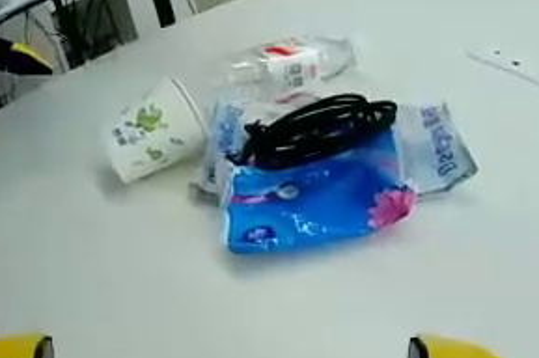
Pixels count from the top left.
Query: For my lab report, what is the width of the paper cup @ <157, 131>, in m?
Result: 0.078 m
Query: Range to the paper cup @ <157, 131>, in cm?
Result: 30.9 cm
